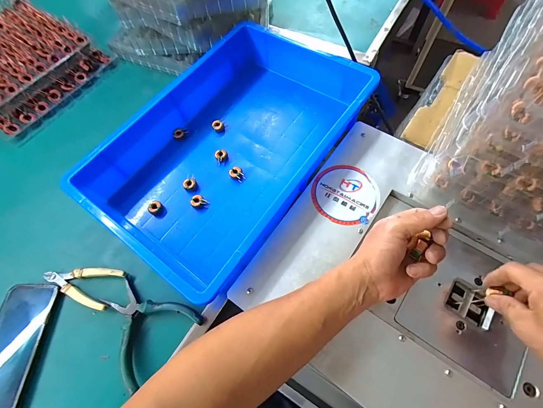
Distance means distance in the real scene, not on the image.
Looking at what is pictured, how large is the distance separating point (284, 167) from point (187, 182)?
0.540 ft

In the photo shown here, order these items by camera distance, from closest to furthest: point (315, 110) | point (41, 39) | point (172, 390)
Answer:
point (172, 390) → point (315, 110) → point (41, 39)

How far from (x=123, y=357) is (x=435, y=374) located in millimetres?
372

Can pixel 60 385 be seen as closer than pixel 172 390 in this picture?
No

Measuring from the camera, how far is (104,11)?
2.005ft

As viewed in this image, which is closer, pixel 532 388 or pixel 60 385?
pixel 532 388

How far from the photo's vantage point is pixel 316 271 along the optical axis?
13.98 inches

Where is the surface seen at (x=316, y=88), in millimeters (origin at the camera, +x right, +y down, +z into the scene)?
(87, -222, 524)

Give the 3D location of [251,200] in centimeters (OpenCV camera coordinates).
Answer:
(-3.3, -0.6, 44.2)

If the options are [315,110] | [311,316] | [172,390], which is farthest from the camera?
[315,110]

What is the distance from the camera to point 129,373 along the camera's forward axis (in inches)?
13.50

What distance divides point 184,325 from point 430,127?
0.491 metres

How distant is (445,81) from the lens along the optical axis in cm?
49.0

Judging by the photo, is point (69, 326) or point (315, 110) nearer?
point (69, 326)

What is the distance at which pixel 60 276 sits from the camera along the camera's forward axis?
0.406 metres

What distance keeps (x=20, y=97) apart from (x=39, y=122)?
6.1cm

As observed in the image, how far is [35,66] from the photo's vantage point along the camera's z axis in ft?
1.848

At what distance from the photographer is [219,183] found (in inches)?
18.07

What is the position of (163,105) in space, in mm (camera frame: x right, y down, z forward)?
(-180, -164, 453)

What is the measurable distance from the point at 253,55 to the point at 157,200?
13.36 inches

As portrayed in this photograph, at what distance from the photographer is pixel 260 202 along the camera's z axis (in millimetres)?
443

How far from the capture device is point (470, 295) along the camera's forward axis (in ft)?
1.146

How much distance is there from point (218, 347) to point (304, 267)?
14.4 cm
